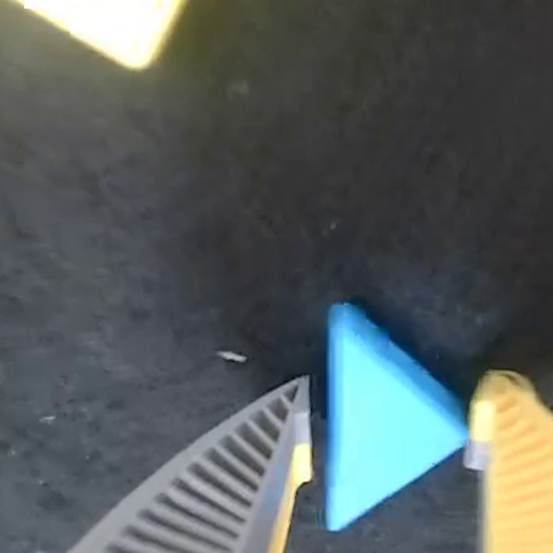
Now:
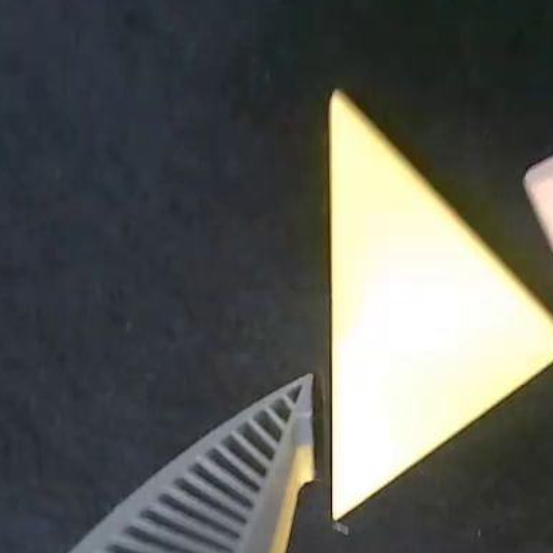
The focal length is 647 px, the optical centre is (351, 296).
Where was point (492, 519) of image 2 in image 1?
[449, 324]
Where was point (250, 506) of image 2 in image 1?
on the gripper
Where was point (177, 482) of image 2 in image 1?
on the gripper
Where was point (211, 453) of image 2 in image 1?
on the gripper
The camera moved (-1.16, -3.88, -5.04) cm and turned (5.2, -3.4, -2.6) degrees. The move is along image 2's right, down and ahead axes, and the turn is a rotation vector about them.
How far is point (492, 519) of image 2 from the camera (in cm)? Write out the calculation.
Same point in image 1: (449, 324)
Lens distortion: small
Corrected for the turn = (449, 324) rotated by (-5.2, 3.4, 2.6) degrees = (487, 389)
Shift in y = 389 - 519 = -130 px
Pixels from centre = 389 - 296 = 93 px
Depth = (focal length * move down - pixels from centre * move ahead) / shift = (647 * (-3.88) - 93 * (-5.04)) / (-130) = (-2510.36 - (-468.72)) / (-130) = -2041.64 / (-130) = 15.7 cm
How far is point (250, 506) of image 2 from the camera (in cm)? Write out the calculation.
Same point in image 1: it moves with the camera, so can't triangulate
Estimated depth ~ 9.3 cm
